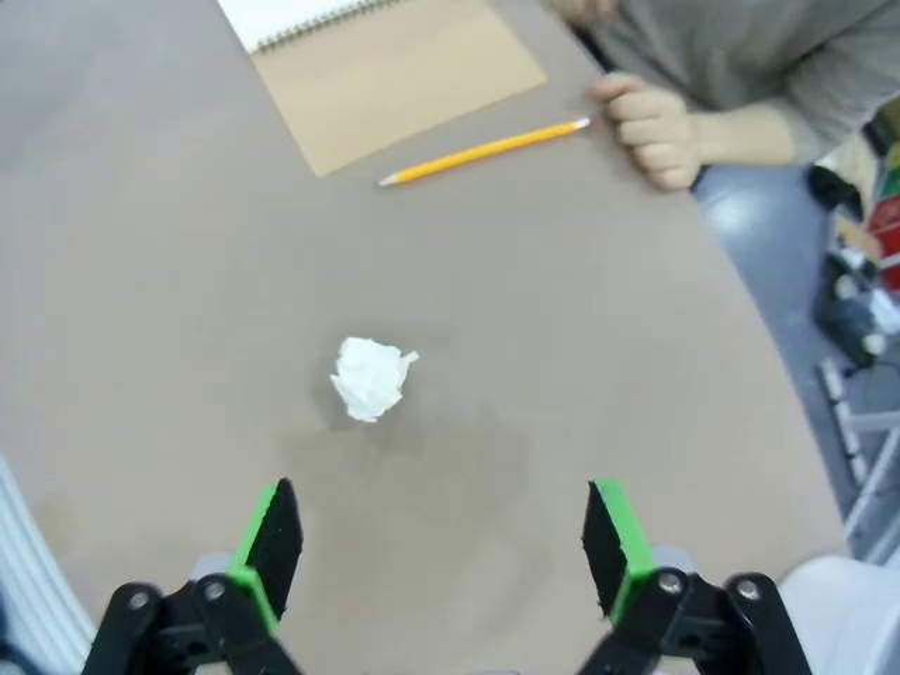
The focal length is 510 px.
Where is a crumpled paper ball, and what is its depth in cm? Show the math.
Location: (371, 377)
Edge pixels: (355, 420), (382, 344)
Span in the image = √((382 - 355)² + (420 - 344)²) = 81 px
Actual span ≈ 4.9 cm
Distance = focal length × actual span / span in the image = 510 × 4.9 / 81 = 30.9 cm
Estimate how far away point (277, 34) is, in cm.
35.0
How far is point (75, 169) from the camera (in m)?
0.320
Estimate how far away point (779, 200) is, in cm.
148.5
